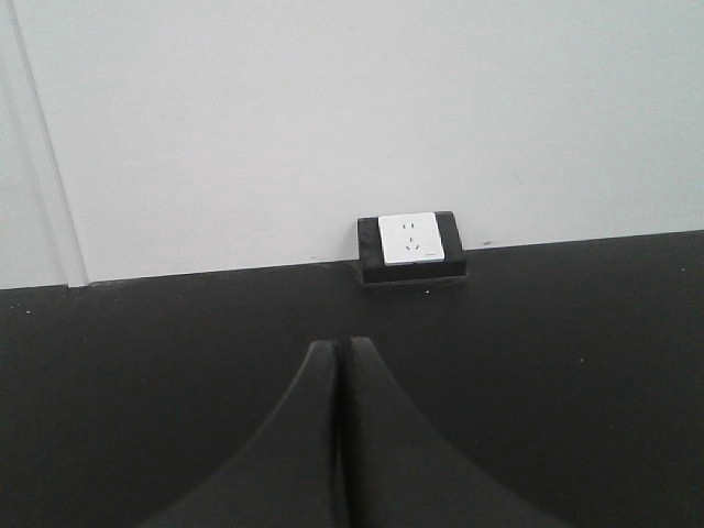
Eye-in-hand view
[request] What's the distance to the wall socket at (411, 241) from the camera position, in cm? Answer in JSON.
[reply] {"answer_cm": 78.1}
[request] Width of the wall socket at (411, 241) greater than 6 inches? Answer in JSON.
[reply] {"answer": false}
